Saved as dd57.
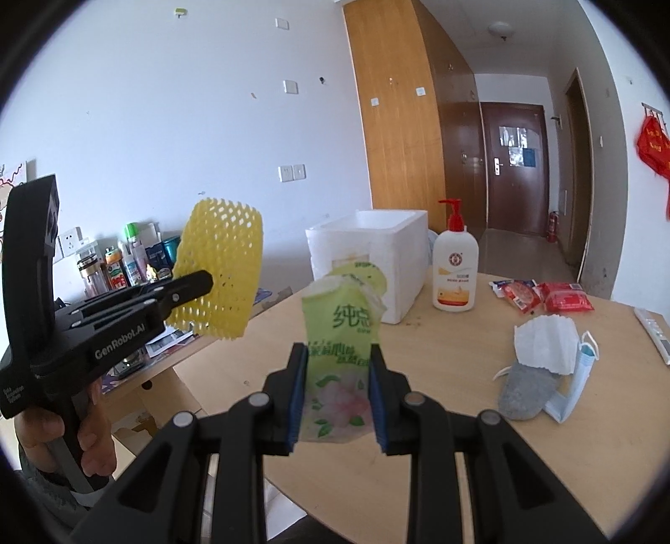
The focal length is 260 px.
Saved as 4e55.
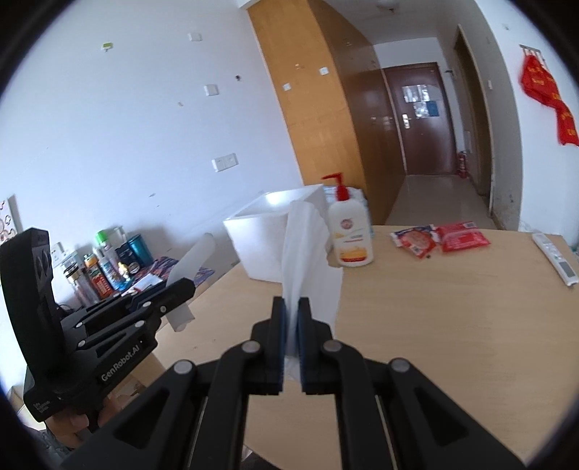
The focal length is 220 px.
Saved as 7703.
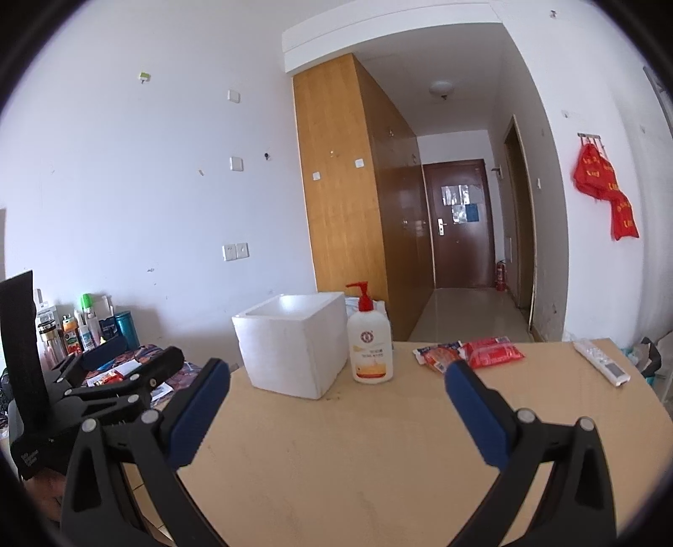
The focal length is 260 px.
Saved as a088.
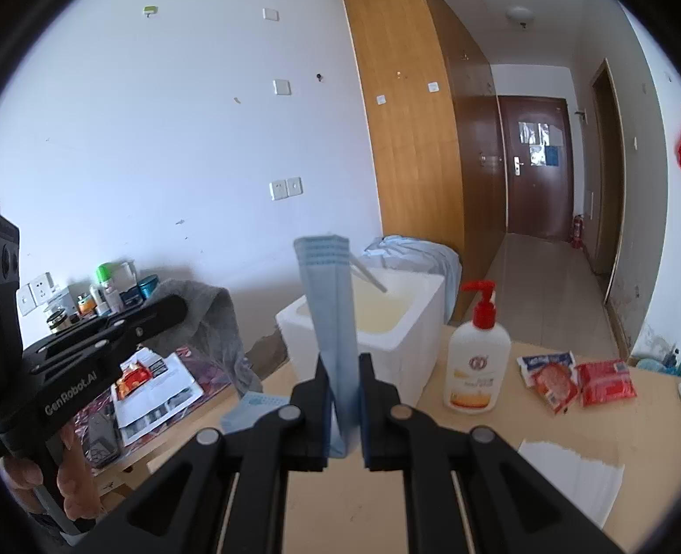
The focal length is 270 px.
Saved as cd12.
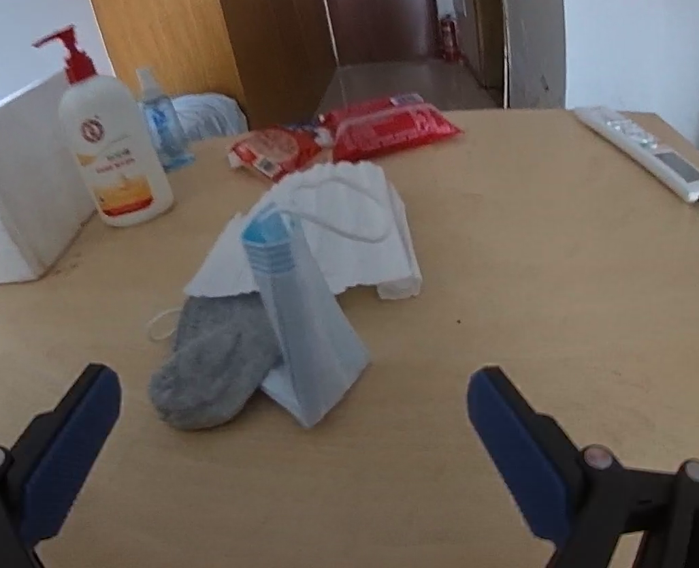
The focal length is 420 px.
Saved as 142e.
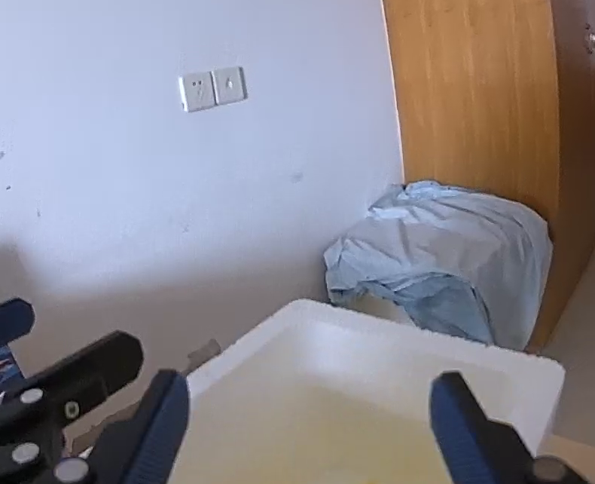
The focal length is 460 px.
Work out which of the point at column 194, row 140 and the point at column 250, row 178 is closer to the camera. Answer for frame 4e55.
The point at column 194, row 140.

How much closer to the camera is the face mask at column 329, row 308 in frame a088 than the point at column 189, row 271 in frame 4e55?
9.0 cm.

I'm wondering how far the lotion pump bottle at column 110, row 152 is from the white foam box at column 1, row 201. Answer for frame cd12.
Roughly 10.9 cm.

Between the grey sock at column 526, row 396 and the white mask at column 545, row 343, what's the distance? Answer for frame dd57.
Roughly 10.0 cm.

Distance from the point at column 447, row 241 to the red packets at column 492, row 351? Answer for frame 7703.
Roughly 368.2 cm.

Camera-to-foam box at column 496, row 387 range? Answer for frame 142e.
Roughly 19.8 cm.

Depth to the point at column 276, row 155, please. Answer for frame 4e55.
Roughly 164.1 cm.

